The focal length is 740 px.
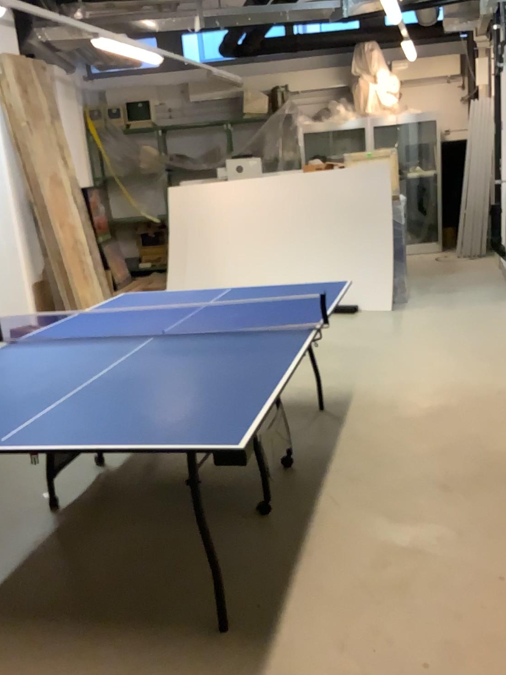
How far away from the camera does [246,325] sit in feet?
10.6

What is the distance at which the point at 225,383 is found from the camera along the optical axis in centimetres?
249

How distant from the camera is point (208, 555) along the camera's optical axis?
243 centimetres

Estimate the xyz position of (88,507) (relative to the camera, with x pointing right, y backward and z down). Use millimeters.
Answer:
(-770, -3426, 795)

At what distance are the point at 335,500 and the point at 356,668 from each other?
3.69 ft

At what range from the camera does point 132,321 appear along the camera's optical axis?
3.40 m

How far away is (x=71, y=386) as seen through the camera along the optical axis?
8.68 ft

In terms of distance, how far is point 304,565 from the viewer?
2730 mm

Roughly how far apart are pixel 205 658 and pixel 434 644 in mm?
712

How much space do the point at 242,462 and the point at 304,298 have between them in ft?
2.78

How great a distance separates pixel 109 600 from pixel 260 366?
1003 mm

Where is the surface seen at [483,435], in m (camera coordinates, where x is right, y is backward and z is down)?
(1.21, -3.84, 0.51)

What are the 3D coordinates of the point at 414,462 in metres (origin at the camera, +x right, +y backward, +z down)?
(0.79, -3.58, 0.61)

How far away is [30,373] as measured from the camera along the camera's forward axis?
288 cm

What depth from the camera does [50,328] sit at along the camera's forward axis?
11.6ft

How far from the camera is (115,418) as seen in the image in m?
2.26
